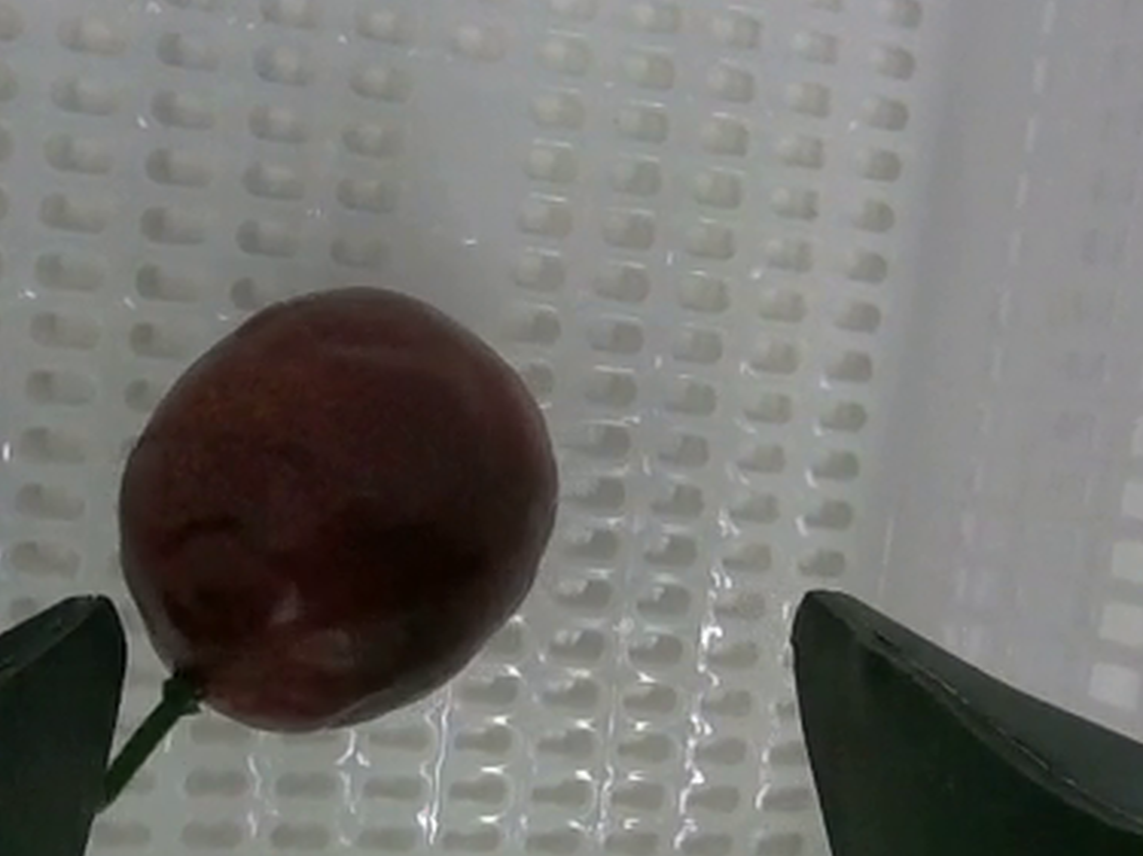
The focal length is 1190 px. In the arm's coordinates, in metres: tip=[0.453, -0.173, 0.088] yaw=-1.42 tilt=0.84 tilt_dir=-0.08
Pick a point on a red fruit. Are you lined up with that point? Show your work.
Red fruit: at (339, 495)
Going straight down, the gripper lands at: (438, 616)
Gap right in the picture ~ -0.014 m
Gap up in the picture ~ 0.016 m
Picture right, in the arm's axes = (cos(yaw), sin(yaw)) = (cos(-1.42), sin(-1.42)) = (0.150, -0.989)
Picture up, in the arm's axes = (-sin(yaw), cos(yaw)) = (0.989, 0.150)
Move = gap right * picture right + gap up * picture up = -0.014 * (0.150, -0.989) + 0.016 * (0.989, 0.150) = (0.014, 0.016) m
New position = tip + move = (0.453, -0.173) + (0.014, 0.016) = (0.467, -0.157) m
Length of the move = sqrt(0.014**2 + 0.016**2) = 0.021 m
Lined up (within 0.02 m)? 0.021 >= 0.02, so no
